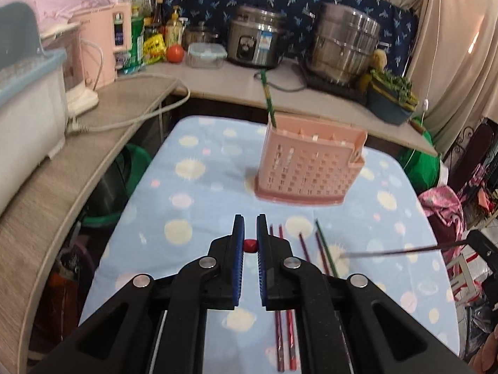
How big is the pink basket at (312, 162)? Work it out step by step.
Real span ≈ 15.7 cm
Opposite edges: (304, 204), (318, 119)
Span in the image = √((318 - 304)² + (204 - 119)²) = 86 px
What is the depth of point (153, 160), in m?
0.424
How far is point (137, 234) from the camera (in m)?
0.293
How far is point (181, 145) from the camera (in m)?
0.471
